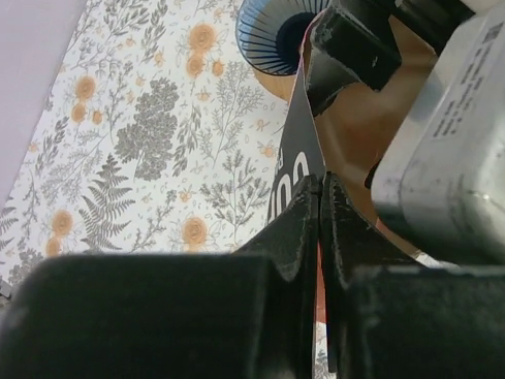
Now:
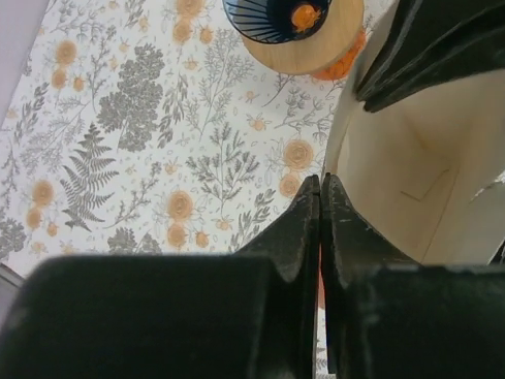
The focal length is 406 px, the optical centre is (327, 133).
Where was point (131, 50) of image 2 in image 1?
[147, 83]
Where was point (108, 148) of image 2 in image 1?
[125, 177]
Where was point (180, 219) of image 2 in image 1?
[194, 245]
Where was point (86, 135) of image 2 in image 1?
[104, 166]
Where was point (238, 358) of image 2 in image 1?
on the gripper
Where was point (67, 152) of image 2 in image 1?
[86, 182]
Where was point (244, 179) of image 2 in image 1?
[256, 204]
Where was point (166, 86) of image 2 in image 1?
[181, 117]
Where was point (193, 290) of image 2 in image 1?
on the gripper
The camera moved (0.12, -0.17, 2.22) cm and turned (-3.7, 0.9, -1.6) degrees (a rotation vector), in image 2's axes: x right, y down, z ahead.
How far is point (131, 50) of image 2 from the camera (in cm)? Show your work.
Match in image 1: (147, 83)
Lens distortion: small
Corrected for the turn = (147, 83) rotated by (3.7, -0.9, 1.6) degrees = (139, 50)
Shift in x = 139 - 131 = 8 px, too small to triangulate
Depth by eye ≈ 58.0 cm
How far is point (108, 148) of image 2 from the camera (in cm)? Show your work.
Match in image 1: (125, 177)
Lens distortion: small
Corrected for the turn = (125, 177) rotated by (3.7, -0.9, 1.6) degrees = (117, 145)
Shift in x = 117 - 108 = 9 px, too small to triangulate
Depth by eye ≈ 58.0 cm
